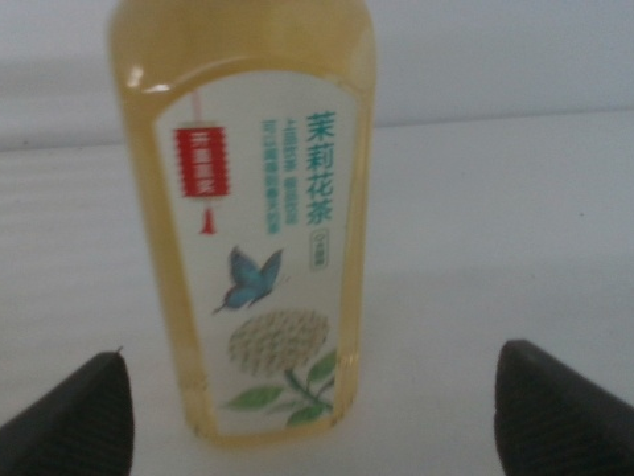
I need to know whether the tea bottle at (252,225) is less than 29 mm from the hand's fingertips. nope
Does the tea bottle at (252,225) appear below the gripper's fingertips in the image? nope
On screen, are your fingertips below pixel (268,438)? nope
